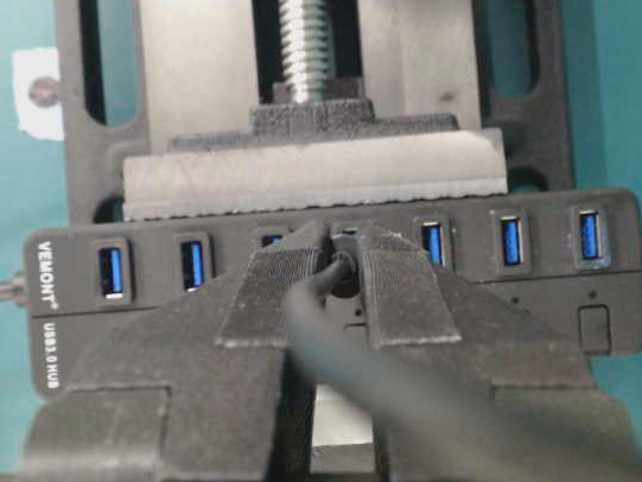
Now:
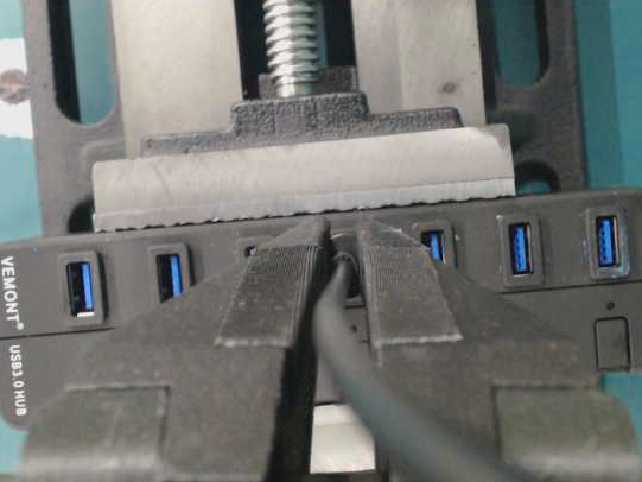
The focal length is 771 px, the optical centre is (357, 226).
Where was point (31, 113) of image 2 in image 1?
[61, 116]
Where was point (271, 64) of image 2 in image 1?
[286, 73]
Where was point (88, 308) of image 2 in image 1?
[117, 290]
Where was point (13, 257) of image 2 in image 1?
[51, 242]
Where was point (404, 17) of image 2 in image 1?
[407, 32]
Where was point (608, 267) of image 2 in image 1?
[590, 259]
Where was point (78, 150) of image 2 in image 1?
[105, 150]
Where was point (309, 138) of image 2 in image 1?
[320, 139]
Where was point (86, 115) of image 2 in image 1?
[111, 120]
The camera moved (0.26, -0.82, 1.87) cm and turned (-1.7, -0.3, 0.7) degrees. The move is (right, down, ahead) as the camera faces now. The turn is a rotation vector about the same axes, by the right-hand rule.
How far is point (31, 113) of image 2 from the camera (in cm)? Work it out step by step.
In image 1: (61, 116)
Lens distortion: small
With the camera's turn undone = (61, 116) rotated by (1.7, 0.3, -0.7) degrees = (63, 96)
Shift in x = 63 - 31 = 32 px
Pixels from centre = 63 - 357 = -294 px
Depth = (focal length * move right - pixels from centre * move ahead) / shift = (771 * 0.26 - (-294) * 1.87) / 32 = (200.46 - (-549.78)) / 32 = 750.24 / 32 = 23.4 cm
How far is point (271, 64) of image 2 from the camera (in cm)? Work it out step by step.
In image 1: (286, 73)
Lens distortion: small
With the camera's turn undone = (286, 73) rotated by (1.7, 0.3, -0.7) degrees = (288, 50)
Shift in x = 288 - 271 = 17 px
Pixels from centre = 288 - 357 = -69 px
Depth = (focal length * move right - pixels from centre * move ahead) / shift = (771 * 0.26 - (-69) * 1.87) / 17 = (200.46 - (-129.03)) / 17 = 329.49 / 17 = 19.4 cm
